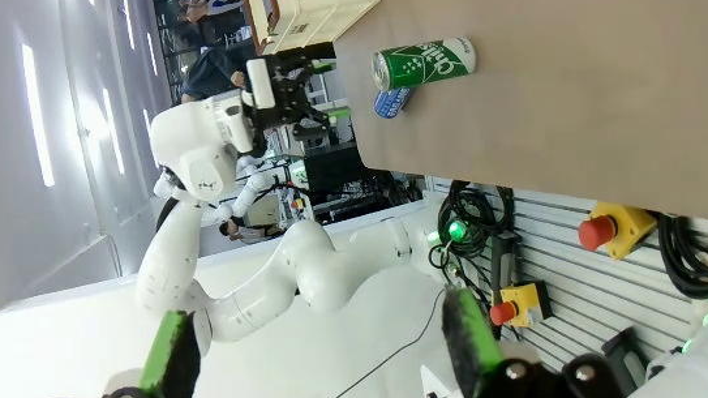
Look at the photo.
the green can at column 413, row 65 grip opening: 0.05 meters
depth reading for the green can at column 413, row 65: 0.58 meters
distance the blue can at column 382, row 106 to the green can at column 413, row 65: 0.29 meters
